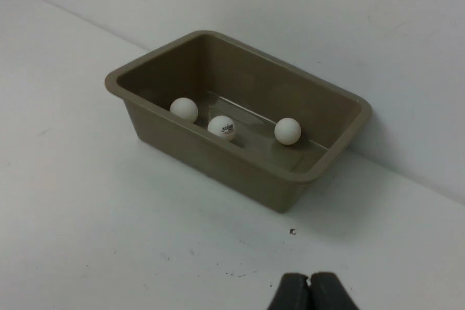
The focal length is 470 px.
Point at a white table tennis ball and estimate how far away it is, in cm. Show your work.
Position in the image: (287, 129)
Edges: (274, 131), (301, 131)
Span in pixels = 301 - 274 = 27 px
Physical span ~ 3.9 cm
Depth = focal length * physical span / span in pixels = 470 * 3.9 / 27 = 67.9 cm
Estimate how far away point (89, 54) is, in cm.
79.9
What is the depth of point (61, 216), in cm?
54.0
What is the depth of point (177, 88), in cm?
71.6
